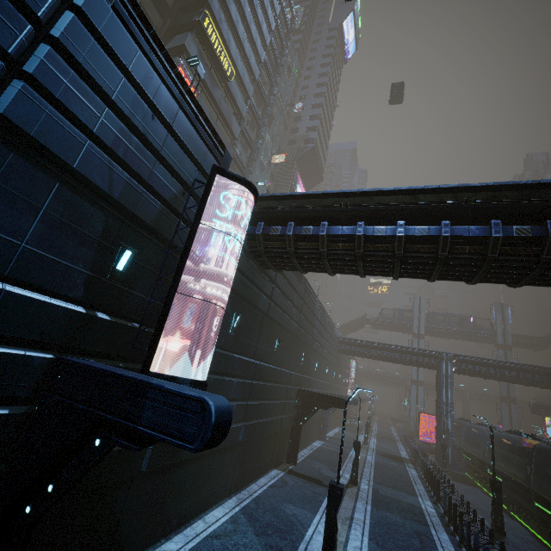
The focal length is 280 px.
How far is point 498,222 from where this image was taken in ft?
27.7

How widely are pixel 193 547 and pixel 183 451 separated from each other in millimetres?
2808

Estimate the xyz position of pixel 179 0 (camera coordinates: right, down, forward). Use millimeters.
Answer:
(-8379, -24009, 24047)

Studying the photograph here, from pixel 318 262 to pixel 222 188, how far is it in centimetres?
474

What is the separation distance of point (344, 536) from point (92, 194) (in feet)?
49.0

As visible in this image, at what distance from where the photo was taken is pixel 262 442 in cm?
1557

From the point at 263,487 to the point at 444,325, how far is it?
179 ft

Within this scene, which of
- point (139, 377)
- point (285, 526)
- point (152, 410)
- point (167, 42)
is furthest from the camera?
point (167, 42)

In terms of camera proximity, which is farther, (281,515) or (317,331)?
(317,331)

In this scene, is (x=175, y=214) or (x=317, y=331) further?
(x=317, y=331)

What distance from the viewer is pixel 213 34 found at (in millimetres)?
23500

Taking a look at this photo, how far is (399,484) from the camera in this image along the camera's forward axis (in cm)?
2002

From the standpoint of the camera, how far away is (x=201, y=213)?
827cm

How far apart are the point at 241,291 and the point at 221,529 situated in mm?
8623

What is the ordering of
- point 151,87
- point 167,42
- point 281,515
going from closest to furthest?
point 151,87
point 281,515
point 167,42

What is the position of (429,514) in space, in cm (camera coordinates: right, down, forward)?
(865, 1344, 1550)

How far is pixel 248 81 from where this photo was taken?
2991cm

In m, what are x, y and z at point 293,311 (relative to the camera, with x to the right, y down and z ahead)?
(1.19, 2.41, 18.55)

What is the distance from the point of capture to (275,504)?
1261 cm

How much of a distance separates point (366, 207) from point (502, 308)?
59.2 m

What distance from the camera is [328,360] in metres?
32.1

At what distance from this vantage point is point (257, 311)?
45.7ft

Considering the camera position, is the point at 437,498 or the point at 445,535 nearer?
the point at 445,535
